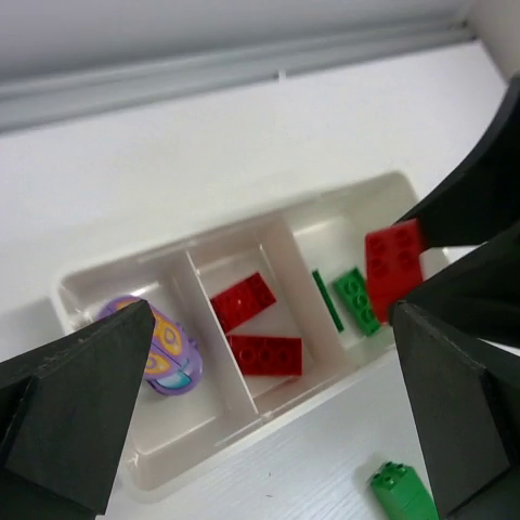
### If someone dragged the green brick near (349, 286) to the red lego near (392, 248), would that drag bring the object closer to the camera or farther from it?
Closer

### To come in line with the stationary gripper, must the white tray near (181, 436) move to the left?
Nope

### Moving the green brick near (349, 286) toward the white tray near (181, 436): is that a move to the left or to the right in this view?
Left

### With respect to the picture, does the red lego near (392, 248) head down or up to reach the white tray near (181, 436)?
Down

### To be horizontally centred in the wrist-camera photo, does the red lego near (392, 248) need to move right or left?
Left

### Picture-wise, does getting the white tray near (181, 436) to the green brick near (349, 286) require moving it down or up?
Up

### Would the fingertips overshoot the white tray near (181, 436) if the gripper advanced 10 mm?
Nope

